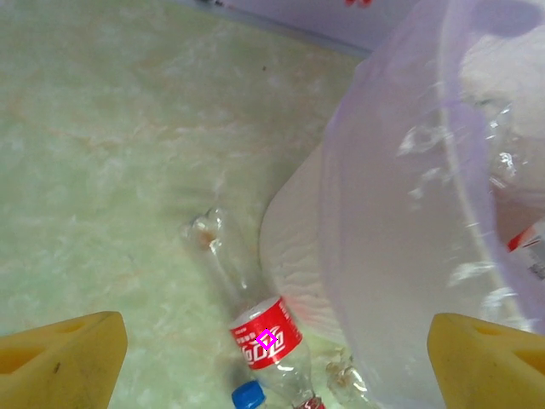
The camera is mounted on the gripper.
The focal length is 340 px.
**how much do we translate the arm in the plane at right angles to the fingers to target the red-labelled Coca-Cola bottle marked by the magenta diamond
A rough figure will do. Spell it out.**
left: one centimetre, down: nineteen centimetres

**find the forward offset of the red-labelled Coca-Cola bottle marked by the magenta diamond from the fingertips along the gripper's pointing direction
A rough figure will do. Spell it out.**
fourteen centimetres

